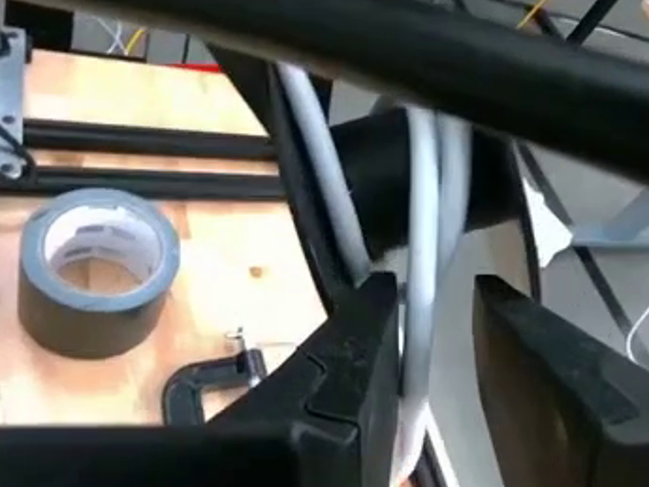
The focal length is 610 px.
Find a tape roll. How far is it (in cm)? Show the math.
Position in the image: (98, 222)
Edge pixels: (98, 188), (98, 358)
Apparent size = 358 - 188 = 170 px
Actual size ≈ 12.4 cm
Distance from the camera = focal length * actual size / apparent size = 610 * 12.4 / 170 = 44.5 cm
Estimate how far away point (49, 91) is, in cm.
58.6
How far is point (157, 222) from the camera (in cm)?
46.2
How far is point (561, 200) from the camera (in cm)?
228.1
